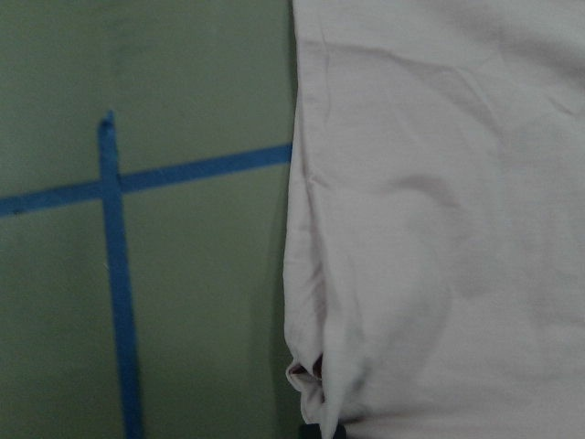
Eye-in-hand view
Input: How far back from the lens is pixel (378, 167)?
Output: The depth is 218 millimeters.
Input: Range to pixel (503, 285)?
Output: I'd estimate 206 millimeters.
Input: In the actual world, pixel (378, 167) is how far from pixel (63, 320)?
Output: About 173 millimeters apart.
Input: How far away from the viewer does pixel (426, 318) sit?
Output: Approximately 198 millimeters.
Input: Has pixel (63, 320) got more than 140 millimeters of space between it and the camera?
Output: yes
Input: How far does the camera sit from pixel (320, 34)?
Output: Its depth is about 236 millimeters.
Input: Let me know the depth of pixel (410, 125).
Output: 226 millimeters from the camera.
